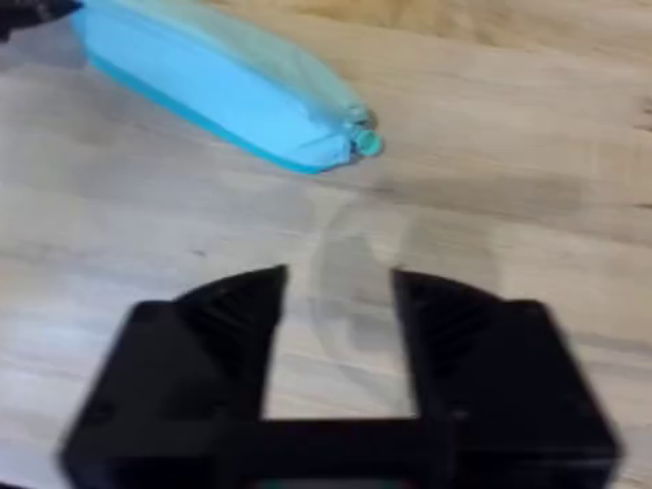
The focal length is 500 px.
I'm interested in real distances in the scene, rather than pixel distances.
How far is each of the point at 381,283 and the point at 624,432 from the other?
23.8cm

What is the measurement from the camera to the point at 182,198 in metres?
0.423

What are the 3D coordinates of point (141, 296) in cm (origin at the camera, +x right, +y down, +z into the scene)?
(-15.8, 4.5, 43.1)

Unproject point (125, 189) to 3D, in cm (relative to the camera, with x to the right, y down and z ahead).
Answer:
(-17.1, -4.7, 42.6)

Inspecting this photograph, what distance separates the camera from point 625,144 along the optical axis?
397mm

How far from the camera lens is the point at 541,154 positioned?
0.402 meters

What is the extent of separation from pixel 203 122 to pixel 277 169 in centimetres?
7.0

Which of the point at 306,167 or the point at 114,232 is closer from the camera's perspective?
the point at 306,167

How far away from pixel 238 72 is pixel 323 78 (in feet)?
0.220

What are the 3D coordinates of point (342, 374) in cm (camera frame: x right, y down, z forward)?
(1.4, 11.0, 42.5)

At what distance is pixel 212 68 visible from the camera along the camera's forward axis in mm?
338

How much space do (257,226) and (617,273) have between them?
0.985ft

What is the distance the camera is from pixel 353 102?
370 mm

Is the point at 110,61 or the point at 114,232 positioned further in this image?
the point at 114,232

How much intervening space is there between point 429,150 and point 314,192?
0.102m

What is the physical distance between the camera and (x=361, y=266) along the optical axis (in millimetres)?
417

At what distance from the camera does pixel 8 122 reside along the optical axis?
42.8 centimetres

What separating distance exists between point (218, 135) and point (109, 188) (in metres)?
0.108

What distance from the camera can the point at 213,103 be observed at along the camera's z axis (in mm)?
365

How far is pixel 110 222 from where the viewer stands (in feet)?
1.406
